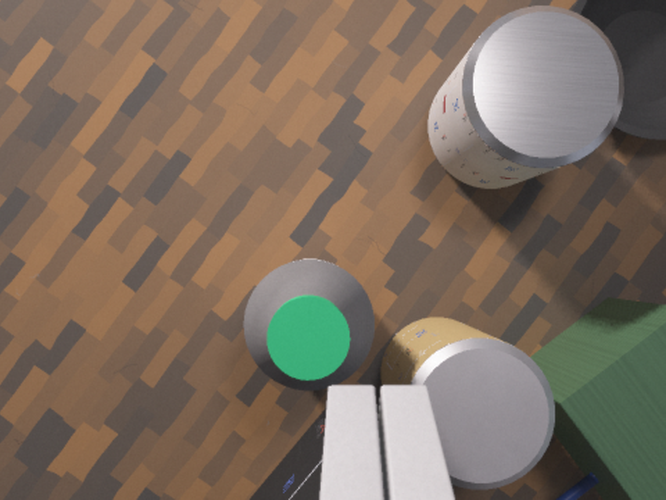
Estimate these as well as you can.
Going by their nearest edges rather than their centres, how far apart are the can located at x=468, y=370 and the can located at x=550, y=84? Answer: 79 millimeters
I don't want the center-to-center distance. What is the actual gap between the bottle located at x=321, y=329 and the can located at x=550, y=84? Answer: 85 millimeters
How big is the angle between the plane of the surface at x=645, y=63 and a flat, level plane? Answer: 0 degrees
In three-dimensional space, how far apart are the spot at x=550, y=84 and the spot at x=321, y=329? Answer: 160 millimeters
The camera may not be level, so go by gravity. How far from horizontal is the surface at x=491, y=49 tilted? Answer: 2 degrees
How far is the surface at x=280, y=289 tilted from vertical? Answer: 24 degrees
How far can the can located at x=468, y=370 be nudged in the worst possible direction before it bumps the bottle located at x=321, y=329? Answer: 23 millimeters
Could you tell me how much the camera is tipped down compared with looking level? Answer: 88 degrees
